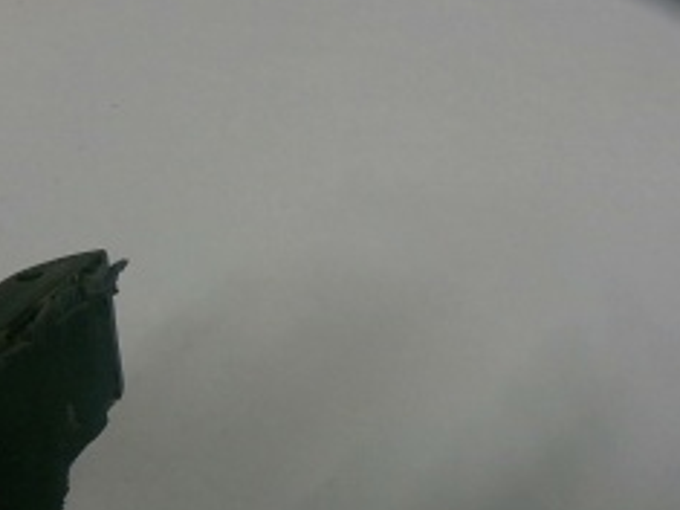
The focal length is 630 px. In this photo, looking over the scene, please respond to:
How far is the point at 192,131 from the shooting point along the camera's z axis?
199mm

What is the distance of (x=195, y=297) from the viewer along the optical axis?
0.539ft

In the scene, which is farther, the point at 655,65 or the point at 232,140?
the point at 655,65

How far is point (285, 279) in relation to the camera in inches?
6.62

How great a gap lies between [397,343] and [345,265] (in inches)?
1.06

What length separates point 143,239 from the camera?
0.174 meters

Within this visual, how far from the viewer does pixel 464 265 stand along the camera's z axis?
6.75 inches

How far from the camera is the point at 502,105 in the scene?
21.0cm

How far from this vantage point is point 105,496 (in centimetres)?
13.5

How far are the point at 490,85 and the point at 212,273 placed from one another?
4.62 inches

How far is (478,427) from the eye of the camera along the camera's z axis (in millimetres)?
145

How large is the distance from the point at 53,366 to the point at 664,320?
147 millimetres

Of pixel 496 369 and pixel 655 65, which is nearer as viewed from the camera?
pixel 496 369

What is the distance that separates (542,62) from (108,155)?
5.99 inches

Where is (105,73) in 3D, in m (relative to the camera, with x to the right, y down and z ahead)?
(-0.079, -0.061, 0.213)

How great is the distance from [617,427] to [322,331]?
74 millimetres

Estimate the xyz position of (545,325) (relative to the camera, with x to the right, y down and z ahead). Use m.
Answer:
(0.053, 0.018, 0.161)

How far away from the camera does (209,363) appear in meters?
0.154

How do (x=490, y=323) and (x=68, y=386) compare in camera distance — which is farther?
(x=490, y=323)

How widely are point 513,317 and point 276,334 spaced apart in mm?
61

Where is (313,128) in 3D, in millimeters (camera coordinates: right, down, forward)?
(-8, -40, 201)

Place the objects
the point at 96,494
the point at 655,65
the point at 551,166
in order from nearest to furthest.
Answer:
the point at 96,494 → the point at 551,166 → the point at 655,65

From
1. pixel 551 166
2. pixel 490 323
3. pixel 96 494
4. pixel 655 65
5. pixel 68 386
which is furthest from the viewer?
pixel 655 65
